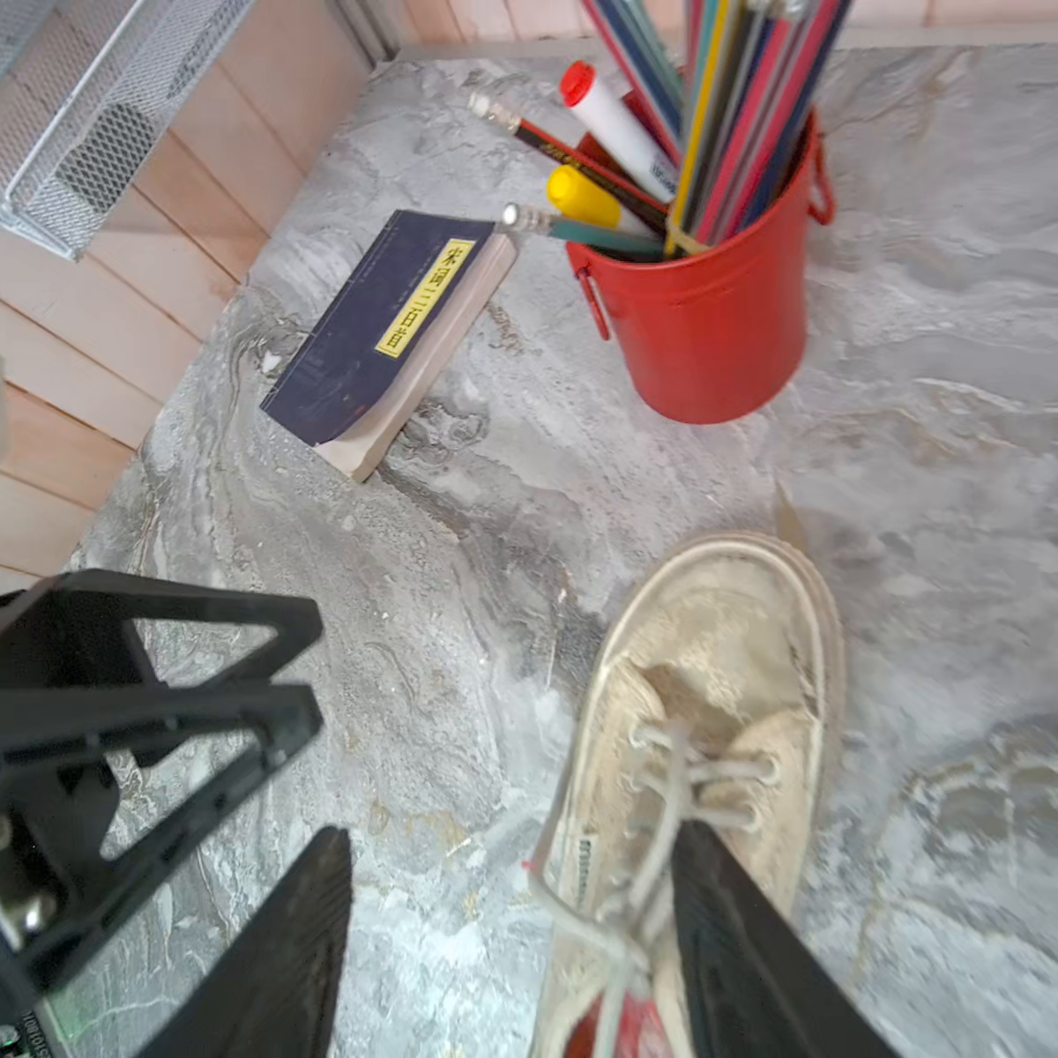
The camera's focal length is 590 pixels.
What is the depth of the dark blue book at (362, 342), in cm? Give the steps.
Physical size ≈ 18.8 cm
Opposite edges: (297, 435), (450, 217)
Size in pixels = √((450 - 297)² + (435 - 217)²) = 266 px
Distance = focal length · physical size / size in pixels = 590 · 18.8 / 266 = 41.7 cm
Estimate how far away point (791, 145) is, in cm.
21.3
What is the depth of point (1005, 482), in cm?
25.0
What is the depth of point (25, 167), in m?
0.364
